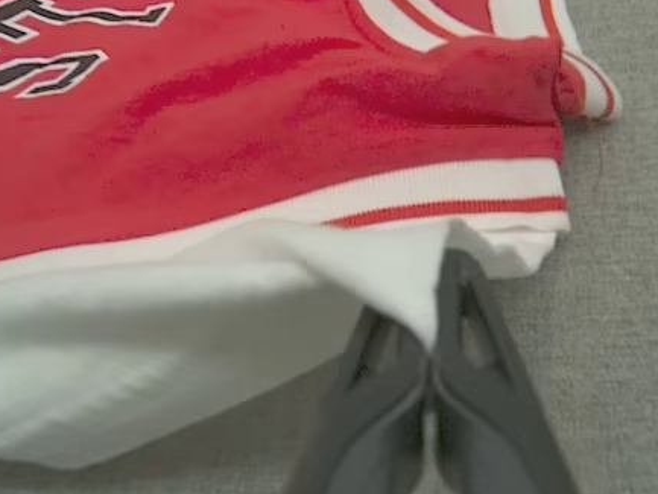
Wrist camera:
Prompt: how far away is the point at 429,145 from the camera in this shot
Report lengths in metres.
Response: 0.176

Prompt: What's the as-the-crow-flies distance from the point at 126,386 to the point at 429,145? Report lengths in metres.
Response: 0.085

Prompt: Find the distance between the point at 72,373 and the camera. Report lengths in metres.
Response: 0.142

